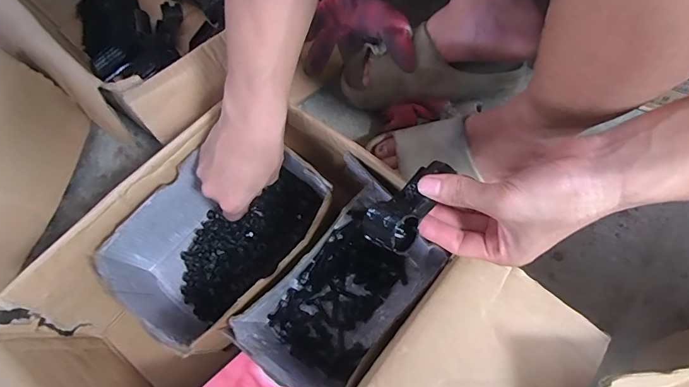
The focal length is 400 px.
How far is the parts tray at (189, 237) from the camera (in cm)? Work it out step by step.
Edge pixels: (289, 149), (143, 327)
Actual span ~ 24.9 cm
Span in pixels = sqrt((289 - 143)**2 + (327 - 149)**2) = 230 px
Distance from the camera = focal length * actual span / span in pixels = 400 * 24.9 / 230 = 43.3 cm
